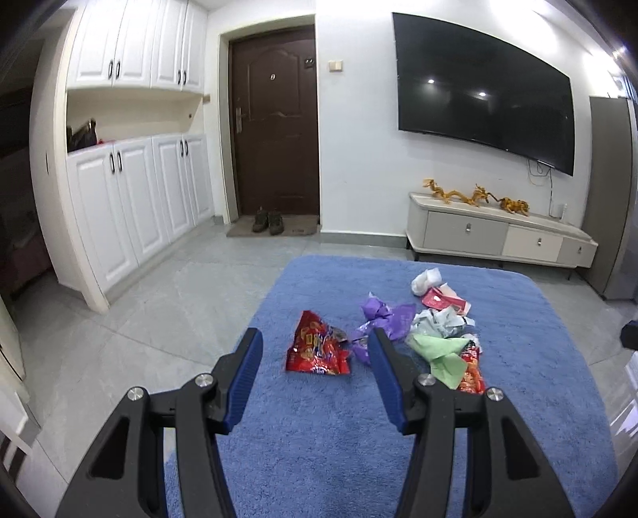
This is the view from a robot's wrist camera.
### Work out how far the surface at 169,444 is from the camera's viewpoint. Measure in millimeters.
501 millimeters

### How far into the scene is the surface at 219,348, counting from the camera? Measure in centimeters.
88.8 centimeters

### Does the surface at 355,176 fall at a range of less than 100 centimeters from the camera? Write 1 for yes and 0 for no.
0

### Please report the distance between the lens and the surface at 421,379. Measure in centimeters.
7.5 centimeters

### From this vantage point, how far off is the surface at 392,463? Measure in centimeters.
16.8 centimeters

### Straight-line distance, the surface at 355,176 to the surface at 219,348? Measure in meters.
1.289 meters

